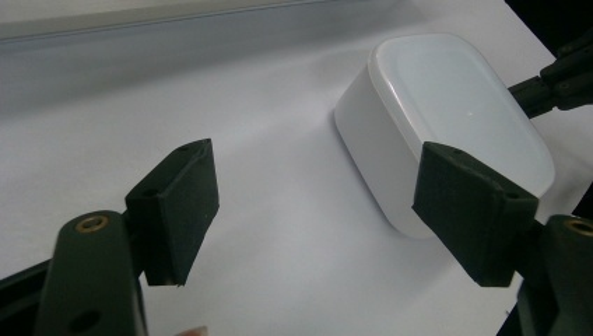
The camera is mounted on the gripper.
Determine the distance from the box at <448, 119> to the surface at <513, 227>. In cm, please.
Approx. 12 cm.
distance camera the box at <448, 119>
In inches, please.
Approx. 7 in.
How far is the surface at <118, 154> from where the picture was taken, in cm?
Approx. 16 cm.
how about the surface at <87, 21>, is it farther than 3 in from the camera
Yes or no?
Yes.
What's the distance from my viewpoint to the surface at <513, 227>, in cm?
Approx. 7 cm.
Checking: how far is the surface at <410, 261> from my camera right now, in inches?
Approx. 8 in.
